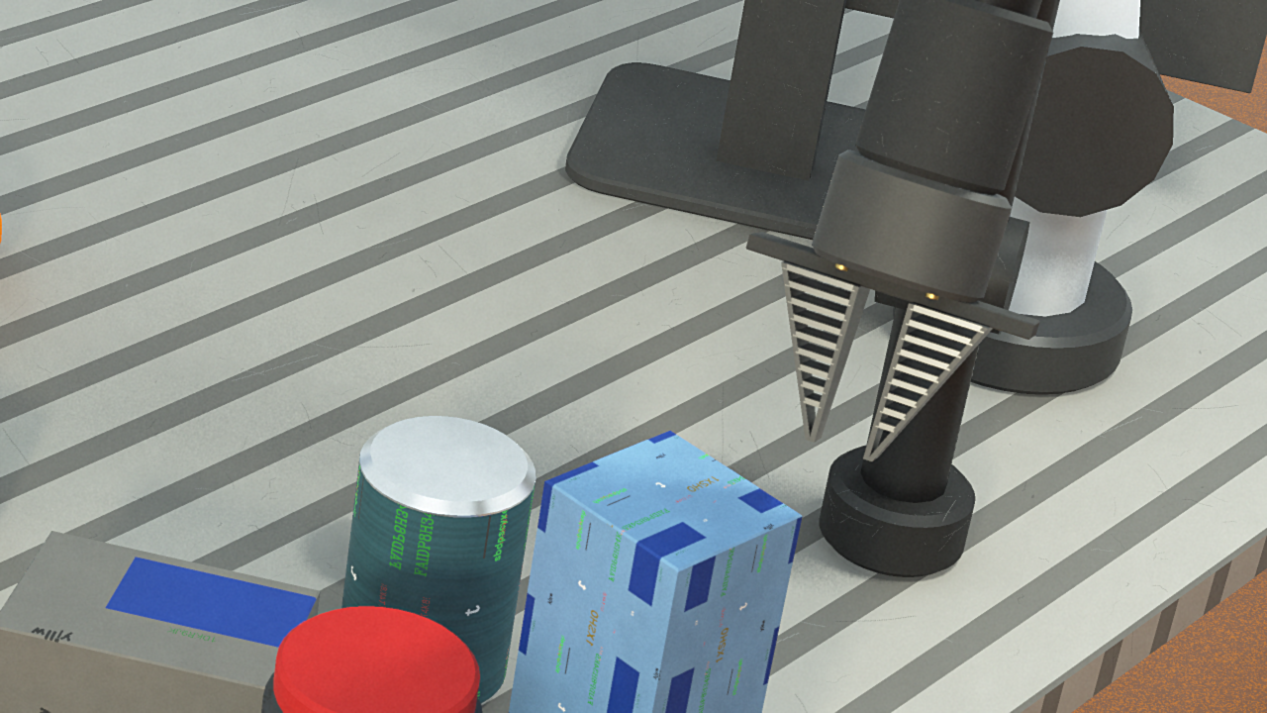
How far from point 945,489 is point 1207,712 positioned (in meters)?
1.679

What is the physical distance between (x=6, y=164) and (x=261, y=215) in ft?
0.468

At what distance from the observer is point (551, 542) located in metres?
1.149

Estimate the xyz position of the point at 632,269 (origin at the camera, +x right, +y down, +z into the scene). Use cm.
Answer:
(-0.1, -4.7, 170.8)

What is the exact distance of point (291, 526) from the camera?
1445mm

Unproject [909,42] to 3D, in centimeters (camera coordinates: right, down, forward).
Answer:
(9.8, -11.1, 111.3)

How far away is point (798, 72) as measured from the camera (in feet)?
5.842

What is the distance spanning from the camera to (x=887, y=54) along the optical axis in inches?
44.26

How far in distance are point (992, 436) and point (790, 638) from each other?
232mm

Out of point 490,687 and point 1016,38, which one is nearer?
point 1016,38

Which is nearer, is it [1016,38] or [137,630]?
[1016,38]

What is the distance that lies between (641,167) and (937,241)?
27.29 inches

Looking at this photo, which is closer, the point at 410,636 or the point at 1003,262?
the point at 410,636

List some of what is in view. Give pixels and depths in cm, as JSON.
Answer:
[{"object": "can", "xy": [443, 532], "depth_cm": 128.3}]

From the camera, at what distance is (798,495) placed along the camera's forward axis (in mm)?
1533

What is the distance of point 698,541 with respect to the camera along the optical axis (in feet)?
3.681

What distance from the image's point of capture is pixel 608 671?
1146 mm

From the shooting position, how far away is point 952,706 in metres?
1.398
